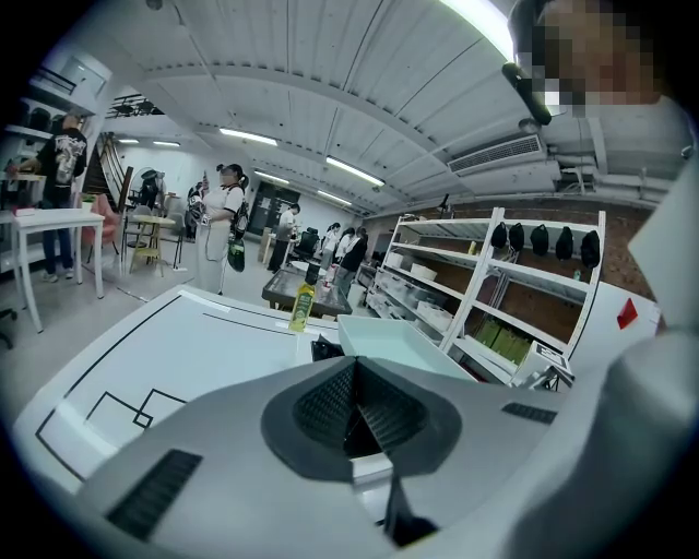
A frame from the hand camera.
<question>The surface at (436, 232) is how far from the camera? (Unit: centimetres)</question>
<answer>271.9 cm</answer>
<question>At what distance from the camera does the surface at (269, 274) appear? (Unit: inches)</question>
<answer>131.4 in</answer>
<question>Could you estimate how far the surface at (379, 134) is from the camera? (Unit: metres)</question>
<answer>2.112 m</answer>
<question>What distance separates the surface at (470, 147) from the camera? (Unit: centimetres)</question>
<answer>161.1 cm</answer>
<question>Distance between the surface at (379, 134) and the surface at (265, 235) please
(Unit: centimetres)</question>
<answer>328.6 cm</answer>
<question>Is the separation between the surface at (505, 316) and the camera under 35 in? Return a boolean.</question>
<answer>false</answer>
